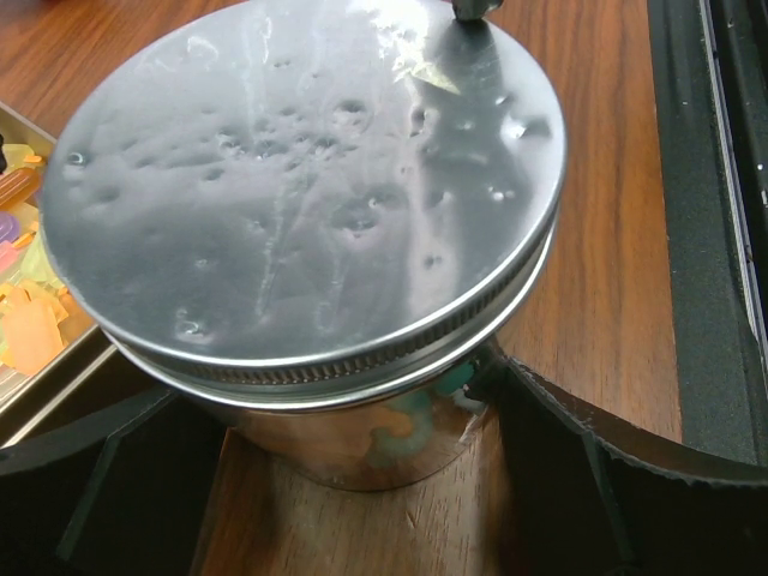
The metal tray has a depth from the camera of 107mm.
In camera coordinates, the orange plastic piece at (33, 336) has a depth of 162mm.
